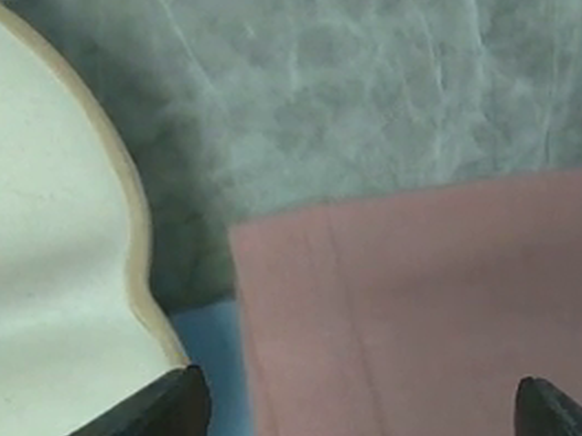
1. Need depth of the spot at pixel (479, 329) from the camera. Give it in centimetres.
21.8 centimetres, roughly.
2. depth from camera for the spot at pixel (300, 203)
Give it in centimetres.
Roughly 23.2 centimetres.
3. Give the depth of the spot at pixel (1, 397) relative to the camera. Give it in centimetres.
23.4 centimetres.
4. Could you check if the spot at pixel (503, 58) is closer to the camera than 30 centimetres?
yes
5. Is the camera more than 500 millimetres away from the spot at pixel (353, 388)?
no
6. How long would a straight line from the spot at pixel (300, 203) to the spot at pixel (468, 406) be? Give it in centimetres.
They're about 6.9 centimetres apart.
